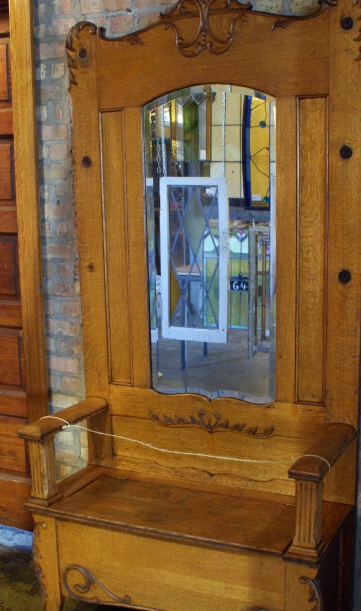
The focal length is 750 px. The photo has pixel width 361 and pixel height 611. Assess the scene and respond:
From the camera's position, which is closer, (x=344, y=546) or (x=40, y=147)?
(x=344, y=546)

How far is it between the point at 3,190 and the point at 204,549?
1711mm

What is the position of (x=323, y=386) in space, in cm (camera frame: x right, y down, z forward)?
(49, 28, 252)

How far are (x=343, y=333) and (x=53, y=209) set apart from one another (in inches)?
50.5

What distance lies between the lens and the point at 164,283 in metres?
2.75

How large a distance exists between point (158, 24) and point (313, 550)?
5.95 ft

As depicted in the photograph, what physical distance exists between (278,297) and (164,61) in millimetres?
906

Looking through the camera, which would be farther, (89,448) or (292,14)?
(89,448)

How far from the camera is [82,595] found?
259 cm

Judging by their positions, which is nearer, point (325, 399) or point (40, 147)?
point (325, 399)

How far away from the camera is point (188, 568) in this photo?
237 cm

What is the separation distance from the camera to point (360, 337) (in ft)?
8.01

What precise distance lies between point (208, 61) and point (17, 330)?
1.41 m

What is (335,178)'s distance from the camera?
7.91 feet

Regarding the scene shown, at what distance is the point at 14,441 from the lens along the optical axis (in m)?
3.31

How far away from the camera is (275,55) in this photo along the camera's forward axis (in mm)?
2446

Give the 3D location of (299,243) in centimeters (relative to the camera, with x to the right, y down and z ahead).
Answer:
(40, -21, 250)

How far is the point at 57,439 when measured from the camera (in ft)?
10.5

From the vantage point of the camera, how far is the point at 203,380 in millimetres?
2692

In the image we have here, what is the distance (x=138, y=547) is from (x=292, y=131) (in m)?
1.46

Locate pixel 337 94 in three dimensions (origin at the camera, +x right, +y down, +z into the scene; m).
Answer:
(0.49, -0.67, 2.37)
